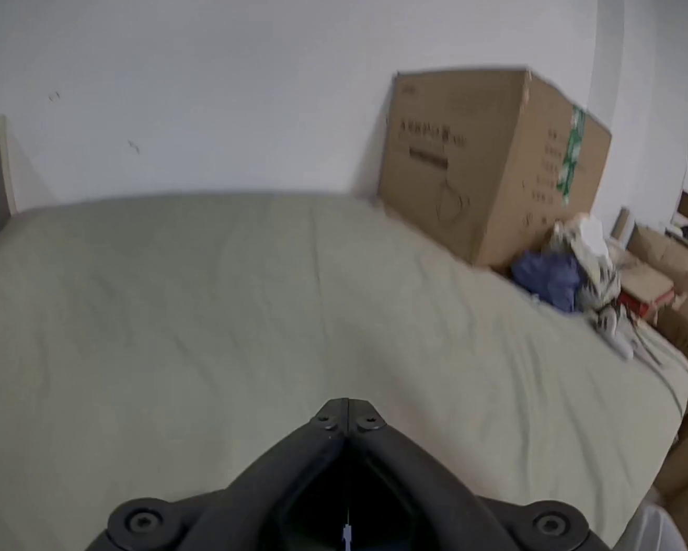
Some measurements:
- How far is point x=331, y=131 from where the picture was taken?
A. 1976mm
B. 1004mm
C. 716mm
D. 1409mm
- B
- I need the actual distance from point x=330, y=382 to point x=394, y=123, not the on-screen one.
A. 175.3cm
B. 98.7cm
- B
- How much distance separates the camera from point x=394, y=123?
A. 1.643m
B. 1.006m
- B
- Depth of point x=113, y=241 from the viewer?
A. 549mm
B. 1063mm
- A
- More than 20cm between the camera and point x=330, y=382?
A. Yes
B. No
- A
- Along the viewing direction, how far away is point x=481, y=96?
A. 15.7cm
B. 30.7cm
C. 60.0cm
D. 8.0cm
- C
